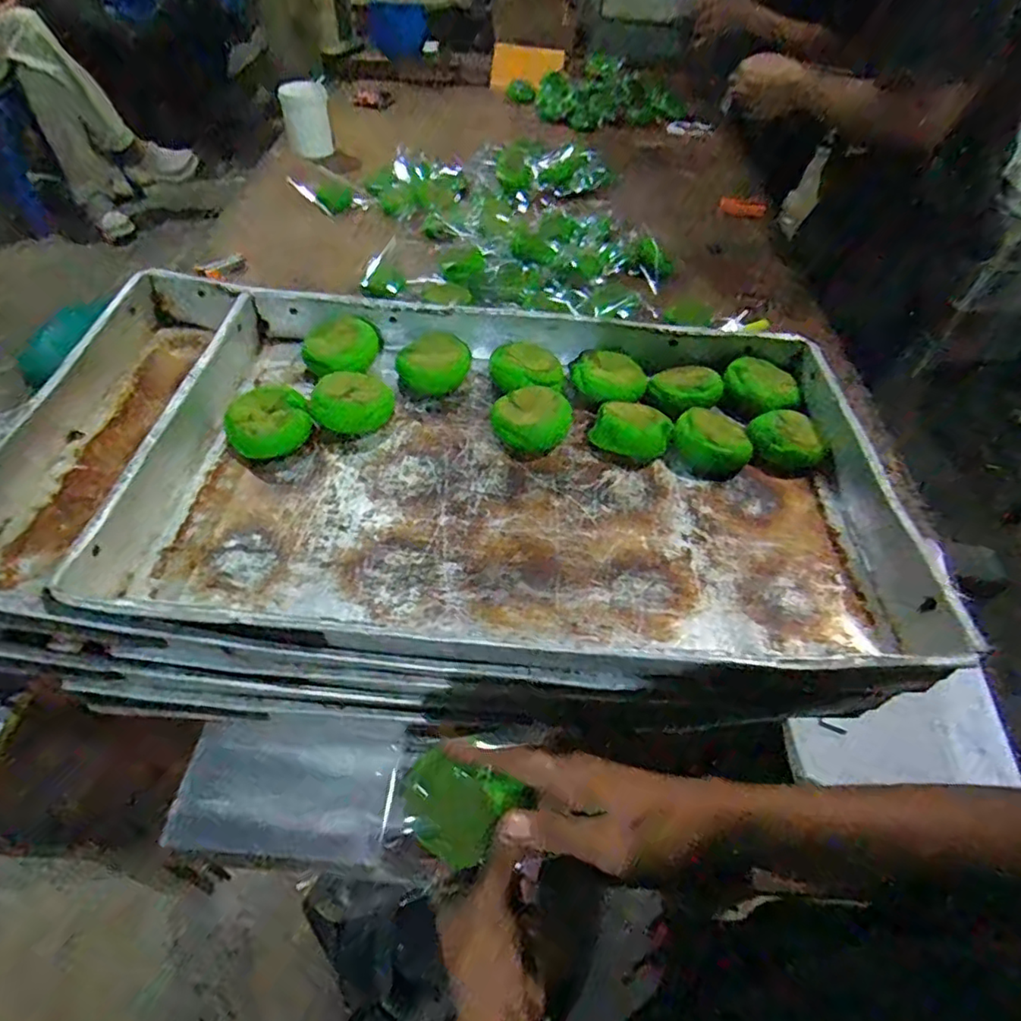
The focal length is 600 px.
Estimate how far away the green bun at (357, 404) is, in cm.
59.8
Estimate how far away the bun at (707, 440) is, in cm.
60.2
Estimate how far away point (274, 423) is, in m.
0.557
